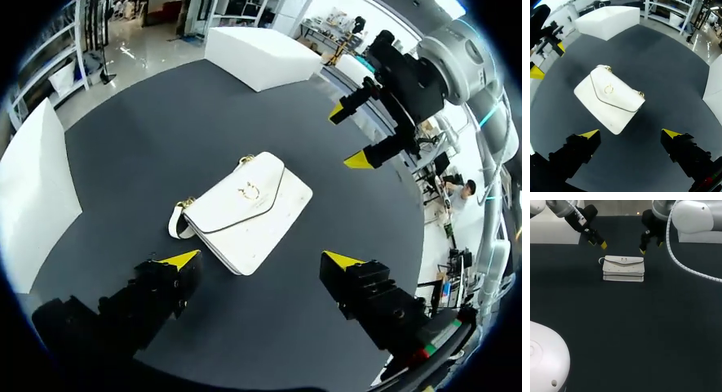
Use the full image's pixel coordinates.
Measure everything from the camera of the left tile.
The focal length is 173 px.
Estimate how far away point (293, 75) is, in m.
0.528
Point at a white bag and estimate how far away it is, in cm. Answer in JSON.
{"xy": [244, 210], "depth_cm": 26.1}
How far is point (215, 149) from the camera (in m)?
0.358
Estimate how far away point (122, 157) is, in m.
0.276
